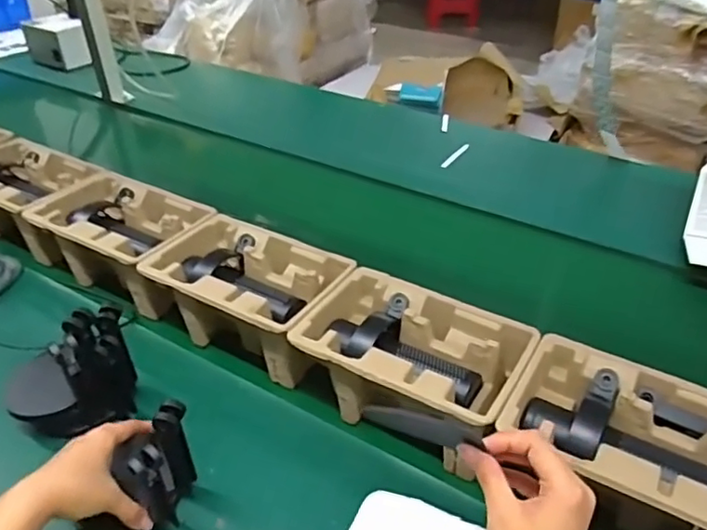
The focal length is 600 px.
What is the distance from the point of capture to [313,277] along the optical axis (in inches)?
27.93

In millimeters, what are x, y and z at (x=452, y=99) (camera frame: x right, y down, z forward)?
(416, -695, 2475)

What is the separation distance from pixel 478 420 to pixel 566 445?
0.263 ft

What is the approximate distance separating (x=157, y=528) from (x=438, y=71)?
2.046 m

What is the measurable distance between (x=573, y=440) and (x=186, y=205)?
1.956ft

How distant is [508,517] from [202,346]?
47.4 centimetres

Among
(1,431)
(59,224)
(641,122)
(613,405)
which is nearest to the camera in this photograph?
(613,405)

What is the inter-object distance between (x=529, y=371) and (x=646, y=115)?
1.773m

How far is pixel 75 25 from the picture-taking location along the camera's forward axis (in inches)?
59.53

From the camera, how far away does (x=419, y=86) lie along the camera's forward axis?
2.195m

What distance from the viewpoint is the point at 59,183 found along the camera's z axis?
92.4cm

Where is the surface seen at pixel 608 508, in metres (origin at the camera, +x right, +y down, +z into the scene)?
(0.234, 0.223, 0.533)

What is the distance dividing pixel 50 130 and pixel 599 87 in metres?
1.540

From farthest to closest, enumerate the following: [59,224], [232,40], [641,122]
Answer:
[641,122]
[232,40]
[59,224]

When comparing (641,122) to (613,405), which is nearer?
(613,405)

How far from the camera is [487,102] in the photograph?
7.916 ft

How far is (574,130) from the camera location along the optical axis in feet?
7.247

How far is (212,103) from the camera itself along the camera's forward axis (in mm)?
1635

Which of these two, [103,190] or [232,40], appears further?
[232,40]

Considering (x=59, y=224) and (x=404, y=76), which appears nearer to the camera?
(x=59, y=224)

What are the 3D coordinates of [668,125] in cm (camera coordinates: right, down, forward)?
(105.8, -46.7, 194.3)

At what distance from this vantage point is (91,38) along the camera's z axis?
1.383 meters

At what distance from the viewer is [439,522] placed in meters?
0.463
